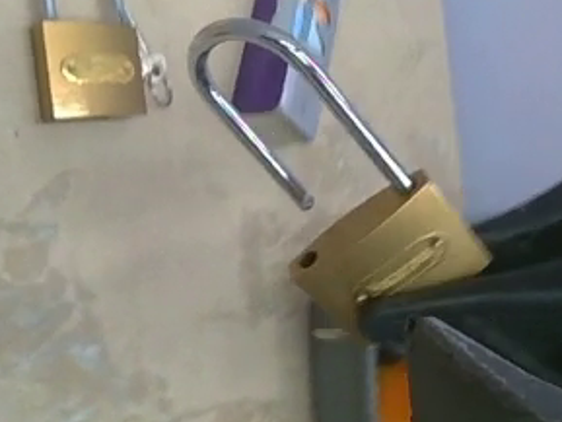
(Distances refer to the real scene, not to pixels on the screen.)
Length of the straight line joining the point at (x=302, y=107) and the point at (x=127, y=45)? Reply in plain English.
I get 13.7cm.
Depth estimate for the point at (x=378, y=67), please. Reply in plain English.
68.5cm or so.
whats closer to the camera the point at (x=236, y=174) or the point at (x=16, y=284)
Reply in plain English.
The point at (x=16, y=284), it seems.
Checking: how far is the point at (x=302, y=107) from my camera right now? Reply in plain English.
The depth is 50.6cm.
